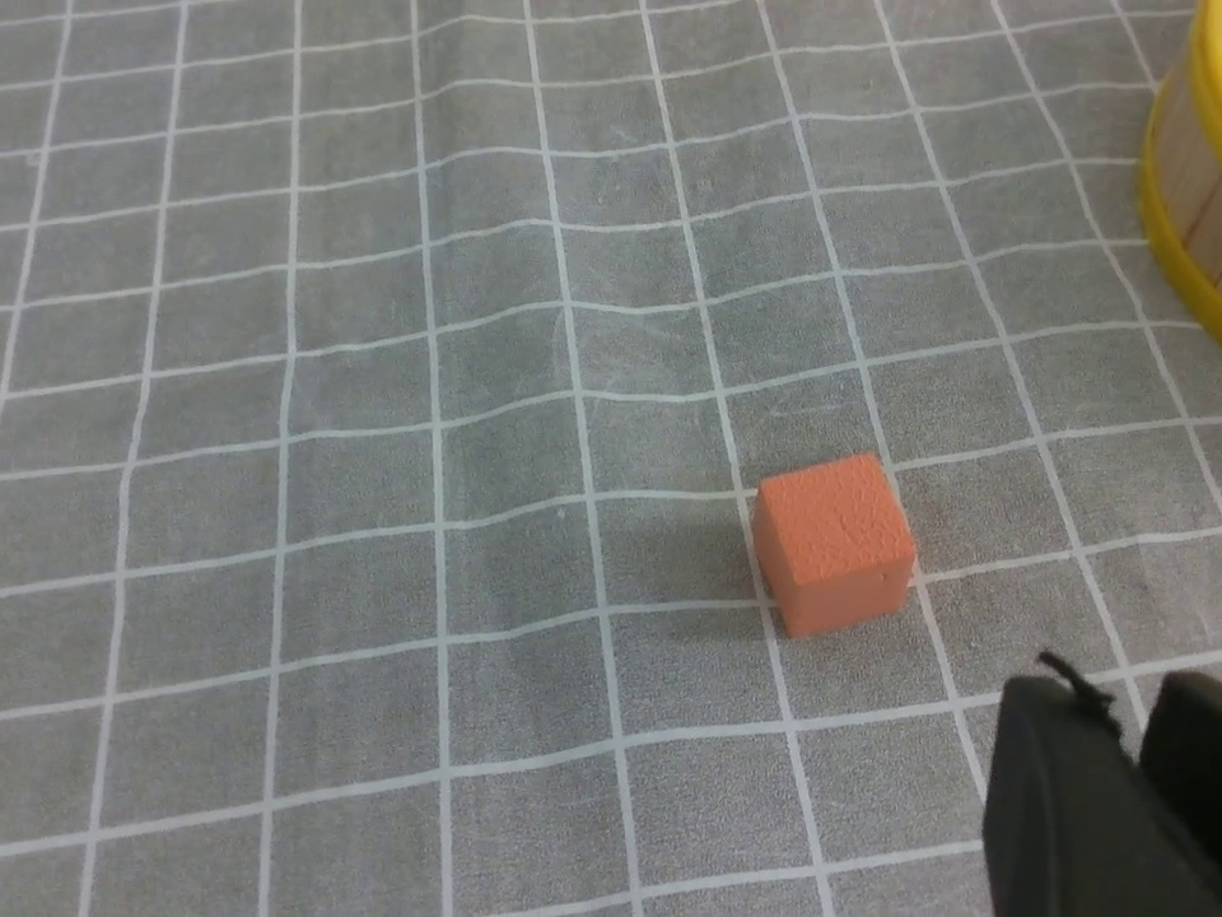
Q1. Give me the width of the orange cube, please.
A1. That'd be about 44 mm.

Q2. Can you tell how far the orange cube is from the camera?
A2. 314 mm, roughly.

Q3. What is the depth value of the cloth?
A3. Close to 387 mm.

